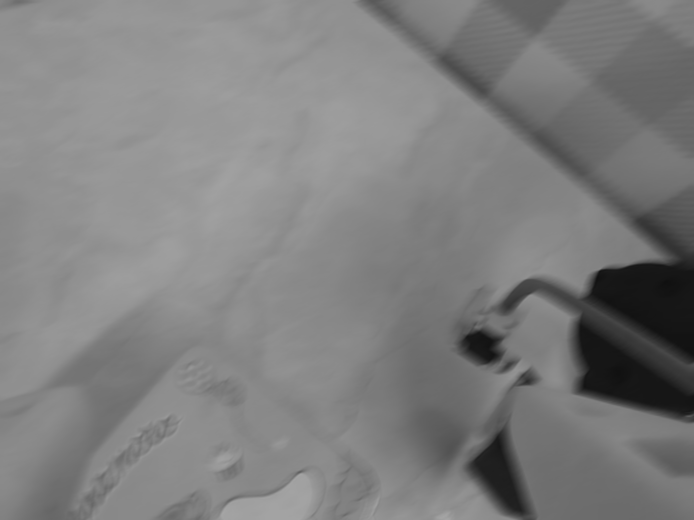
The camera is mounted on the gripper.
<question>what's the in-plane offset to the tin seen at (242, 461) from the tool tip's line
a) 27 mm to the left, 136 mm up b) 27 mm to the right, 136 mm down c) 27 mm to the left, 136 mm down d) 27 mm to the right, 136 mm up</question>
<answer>c</answer>
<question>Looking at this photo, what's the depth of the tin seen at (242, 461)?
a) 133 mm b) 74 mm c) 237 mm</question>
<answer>c</answer>
